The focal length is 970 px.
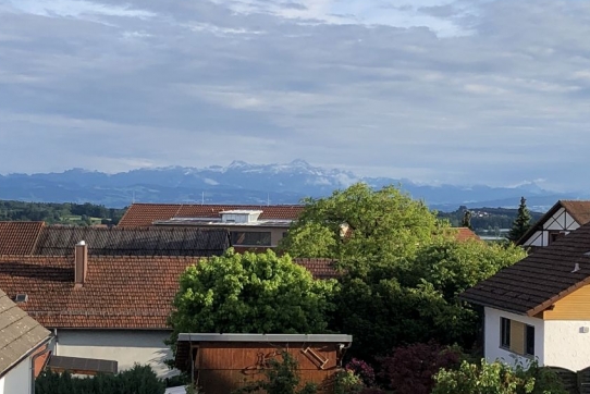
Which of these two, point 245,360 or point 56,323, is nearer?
point 245,360

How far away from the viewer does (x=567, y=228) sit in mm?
70568

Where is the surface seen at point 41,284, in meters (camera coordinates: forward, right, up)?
(42.64, -10.95, -3.79)

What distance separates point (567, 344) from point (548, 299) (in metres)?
1.58

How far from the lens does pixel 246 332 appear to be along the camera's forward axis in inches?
1229

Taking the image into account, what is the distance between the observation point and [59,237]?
2790 inches

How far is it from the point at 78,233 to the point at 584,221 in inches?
1418

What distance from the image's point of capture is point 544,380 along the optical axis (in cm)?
1832

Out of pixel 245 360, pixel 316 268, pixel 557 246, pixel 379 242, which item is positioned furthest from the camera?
pixel 379 242

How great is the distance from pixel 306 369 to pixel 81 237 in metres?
45.8

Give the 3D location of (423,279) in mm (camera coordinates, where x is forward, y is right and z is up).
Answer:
(36157, 4808, -3065)

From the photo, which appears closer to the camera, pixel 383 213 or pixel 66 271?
pixel 66 271

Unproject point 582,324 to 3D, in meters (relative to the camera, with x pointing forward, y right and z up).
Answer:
(29.29, 8.74, -3.89)

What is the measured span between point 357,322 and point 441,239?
7209 mm

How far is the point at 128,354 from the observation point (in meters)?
39.8

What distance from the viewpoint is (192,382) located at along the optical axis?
26599 millimetres

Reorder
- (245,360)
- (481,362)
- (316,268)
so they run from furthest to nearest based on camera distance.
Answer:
(316,268)
(245,360)
(481,362)

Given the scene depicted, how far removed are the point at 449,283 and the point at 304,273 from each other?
655cm

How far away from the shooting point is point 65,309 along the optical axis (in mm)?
40499

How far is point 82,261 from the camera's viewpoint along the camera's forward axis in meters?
41.8

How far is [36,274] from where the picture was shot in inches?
1714

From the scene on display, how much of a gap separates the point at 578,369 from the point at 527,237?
48.1 meters

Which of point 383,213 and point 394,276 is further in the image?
point 383,213
